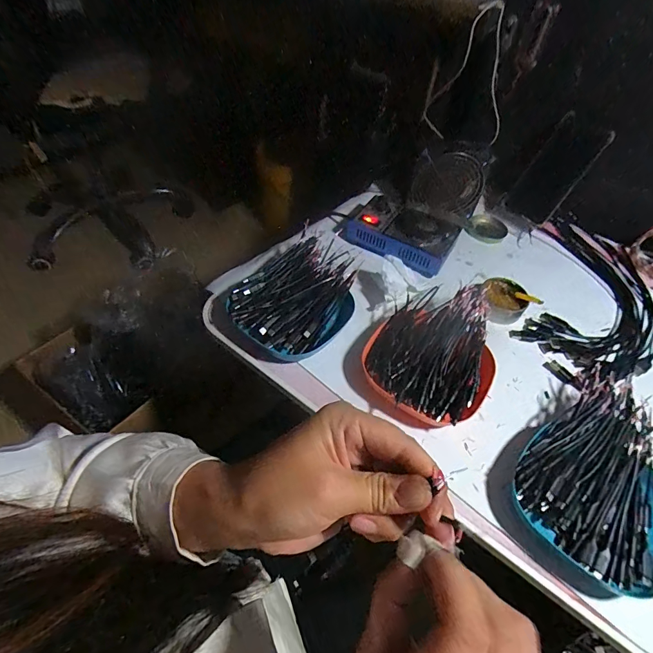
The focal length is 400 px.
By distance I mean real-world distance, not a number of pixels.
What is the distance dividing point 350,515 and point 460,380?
261 mm

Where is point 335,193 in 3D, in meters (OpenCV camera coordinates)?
(0.023, -0.328, 0.978)

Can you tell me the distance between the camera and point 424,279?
56.6 cm

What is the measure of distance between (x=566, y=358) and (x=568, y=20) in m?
0.488

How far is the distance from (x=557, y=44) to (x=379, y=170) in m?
0.402

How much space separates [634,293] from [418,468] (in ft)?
1.911

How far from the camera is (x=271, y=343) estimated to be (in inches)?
17.80

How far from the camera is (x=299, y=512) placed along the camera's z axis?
205mm

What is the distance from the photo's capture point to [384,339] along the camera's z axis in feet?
1.530

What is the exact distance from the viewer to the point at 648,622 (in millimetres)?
332

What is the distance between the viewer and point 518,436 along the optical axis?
43.1cm

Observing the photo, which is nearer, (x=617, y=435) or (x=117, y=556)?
(x=117, y=556)

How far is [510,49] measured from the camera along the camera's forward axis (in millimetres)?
632

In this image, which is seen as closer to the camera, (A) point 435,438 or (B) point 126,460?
(B) point 126,460

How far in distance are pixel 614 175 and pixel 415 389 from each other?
1.699ft

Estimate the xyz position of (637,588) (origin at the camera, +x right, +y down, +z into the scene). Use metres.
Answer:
(0.258, 0.217, 0.330)

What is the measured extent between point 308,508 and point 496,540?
0.822 ft

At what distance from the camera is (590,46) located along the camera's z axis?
0.569 meters

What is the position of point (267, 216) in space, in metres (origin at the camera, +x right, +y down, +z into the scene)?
(-0.154, -0.288, 1.040)

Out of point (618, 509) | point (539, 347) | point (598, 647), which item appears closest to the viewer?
point (618, 509)

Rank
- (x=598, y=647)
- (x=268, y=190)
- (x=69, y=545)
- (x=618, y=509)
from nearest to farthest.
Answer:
(x=69, y=545), (x=618, y=509), (x=598, y=647), (x=268, y=190)

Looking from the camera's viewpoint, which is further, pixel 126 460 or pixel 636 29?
pixel 636 29

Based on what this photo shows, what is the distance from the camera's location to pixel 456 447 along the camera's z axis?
418 millimetres
